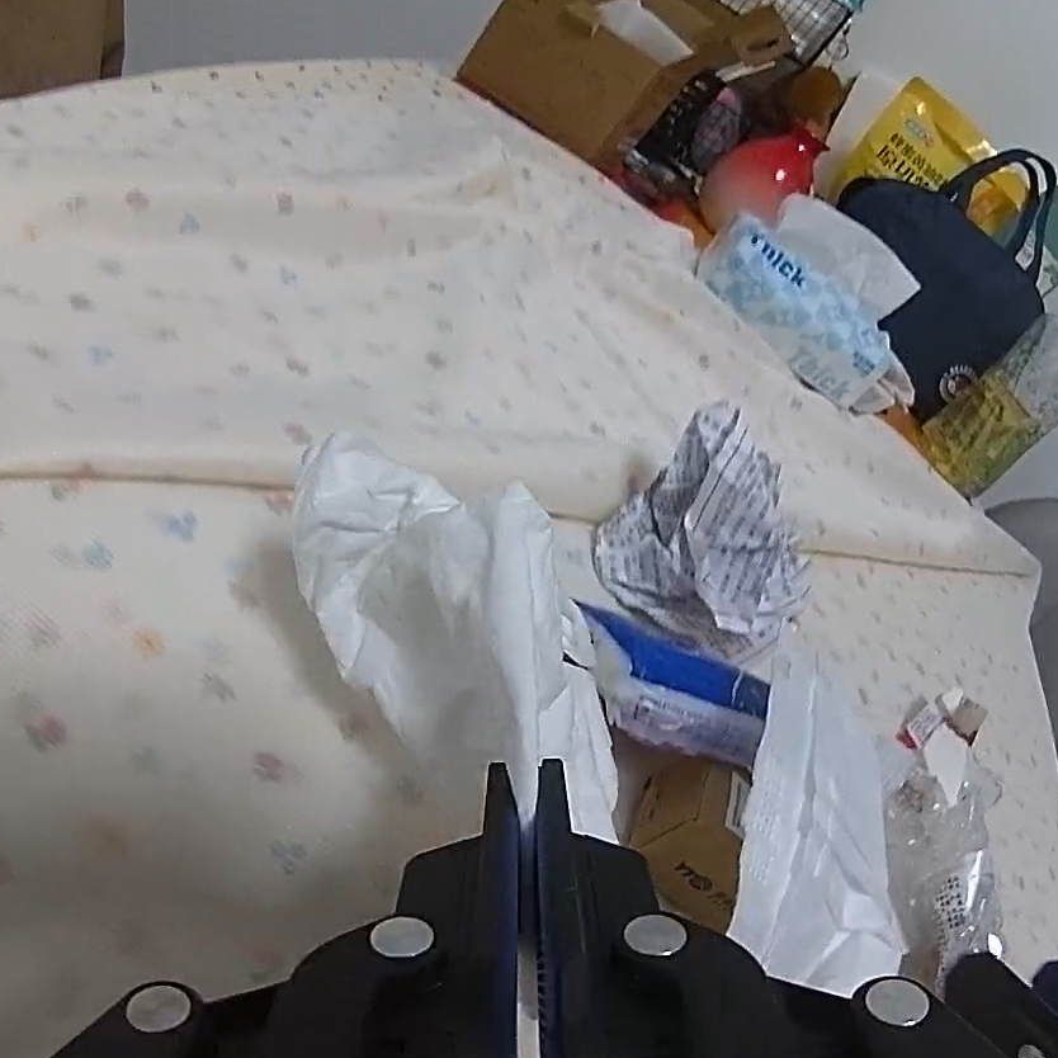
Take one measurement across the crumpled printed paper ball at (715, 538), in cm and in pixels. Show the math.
True size: about 6.4 cm
Edge pixels: (650, 483), (799, 610)
Size in the image = sqrt((799 - 650)^2 + (610 - 483)^2) = 196 px
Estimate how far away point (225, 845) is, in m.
0.14
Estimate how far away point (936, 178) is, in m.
0.68
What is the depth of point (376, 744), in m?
0.17
